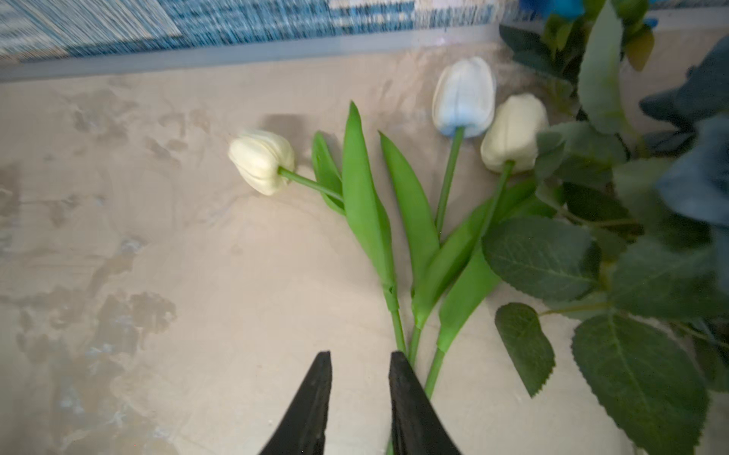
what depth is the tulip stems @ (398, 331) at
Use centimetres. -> around 15 cm
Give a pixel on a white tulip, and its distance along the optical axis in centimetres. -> (262, 159), 15 cm
